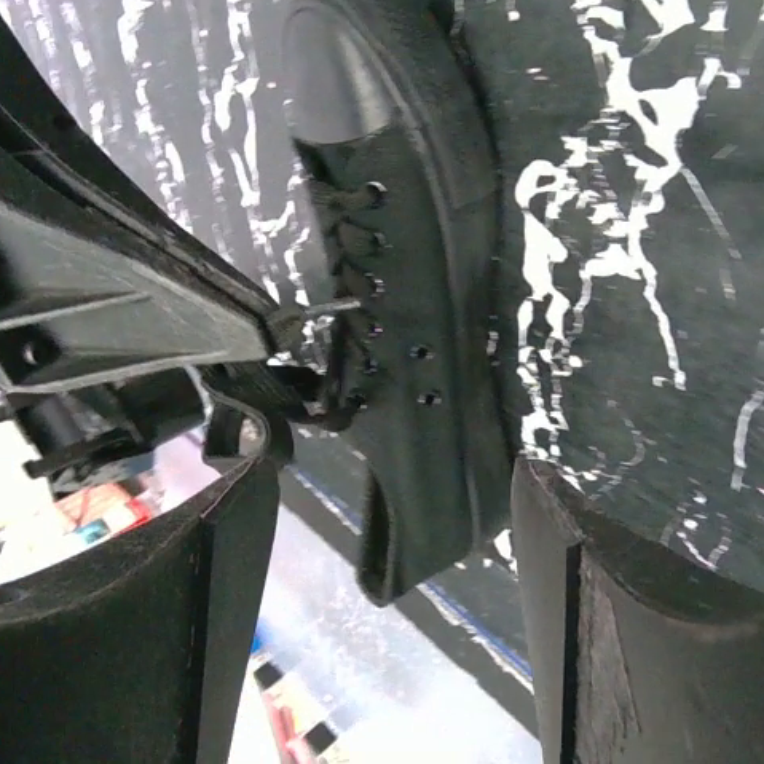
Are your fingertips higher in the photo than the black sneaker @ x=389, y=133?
No.

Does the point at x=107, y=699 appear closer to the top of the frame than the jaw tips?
No.

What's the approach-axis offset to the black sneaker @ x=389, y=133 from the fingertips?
12.8 cm in the pointing direction.

